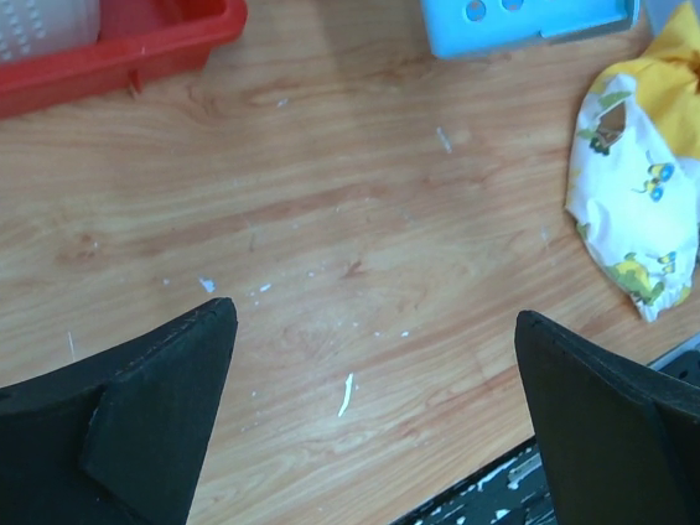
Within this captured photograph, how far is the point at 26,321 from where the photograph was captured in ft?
1.032

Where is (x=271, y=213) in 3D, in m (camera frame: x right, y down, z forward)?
(-0.061, -0.038, 0.383)

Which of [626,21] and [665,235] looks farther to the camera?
[665,235]

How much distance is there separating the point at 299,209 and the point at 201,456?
28.1 centimetres

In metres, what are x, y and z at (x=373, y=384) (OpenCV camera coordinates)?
(0.020, 0.100, 0.397)

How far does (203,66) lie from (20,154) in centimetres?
13.9

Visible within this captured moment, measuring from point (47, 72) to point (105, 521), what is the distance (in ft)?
0.858

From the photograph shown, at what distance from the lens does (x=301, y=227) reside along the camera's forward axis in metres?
0.391

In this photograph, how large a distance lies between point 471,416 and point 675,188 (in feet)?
1.055

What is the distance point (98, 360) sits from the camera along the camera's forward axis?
0.098 m

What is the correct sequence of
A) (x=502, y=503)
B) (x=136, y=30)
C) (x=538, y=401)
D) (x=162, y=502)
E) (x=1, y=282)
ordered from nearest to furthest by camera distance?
(x=162, y=502) → (x=538, y=401) → (x=1, y=282) → (x=136, y=30) → (x=502, y=503)

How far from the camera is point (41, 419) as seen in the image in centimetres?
6.7

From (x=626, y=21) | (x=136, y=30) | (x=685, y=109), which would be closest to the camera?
(x=626, y=21)

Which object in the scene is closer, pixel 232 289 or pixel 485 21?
pixel 485 21

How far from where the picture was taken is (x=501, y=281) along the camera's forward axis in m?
0.459

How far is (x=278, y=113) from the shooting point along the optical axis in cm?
39.6

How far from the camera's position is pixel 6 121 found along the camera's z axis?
12.76 inches

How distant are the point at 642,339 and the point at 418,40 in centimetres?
40.6

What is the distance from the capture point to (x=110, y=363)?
0.314 feet

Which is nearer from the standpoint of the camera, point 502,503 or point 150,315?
point 150,315

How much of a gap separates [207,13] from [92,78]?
8.7cm

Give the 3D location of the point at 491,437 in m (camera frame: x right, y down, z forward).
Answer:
(0.128, 0.159, 0.433)

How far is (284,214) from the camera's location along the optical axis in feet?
1.269
